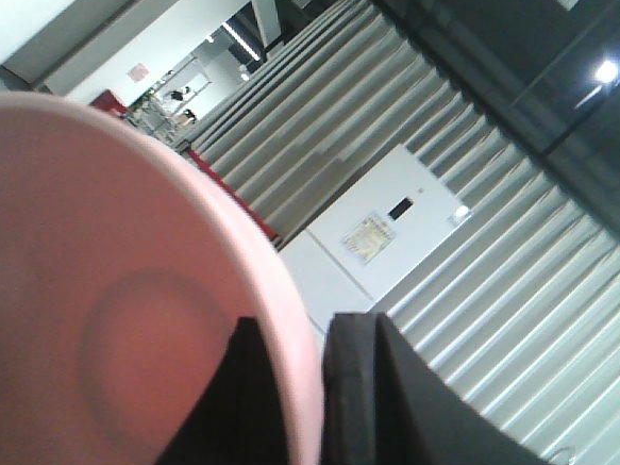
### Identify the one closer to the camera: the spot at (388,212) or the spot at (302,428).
Between the spot at (388,212) and the spot at (302,428), the one closer to the camera is the spot at (302,428).

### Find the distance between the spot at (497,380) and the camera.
The distance between the camera and the spot at (497,380) comes out to 11.5 ft.

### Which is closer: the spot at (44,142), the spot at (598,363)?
Checking the spot at (44,142) against the spot at (598,363), the one with less depth is the spot at (44,142).

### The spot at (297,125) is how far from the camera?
The spot at (297,125) appears at a camera distance of 12.7 ft.

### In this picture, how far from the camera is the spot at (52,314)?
Relative to the camera, the spot at (52,314) sits at a depth of 0.5 ft.

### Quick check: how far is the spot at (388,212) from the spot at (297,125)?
The spot at (297,125) lies at a distance from the spot at (388,212) of about 4.1 ft.

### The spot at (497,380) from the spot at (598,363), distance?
The estimated distance from the spot at (598,363) to the spot at (497,380) is 2.1 ft.

